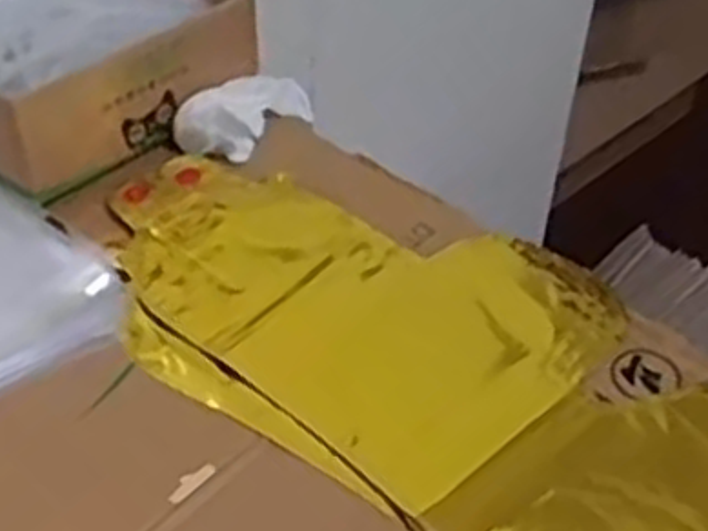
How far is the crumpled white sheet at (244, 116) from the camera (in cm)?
72.3
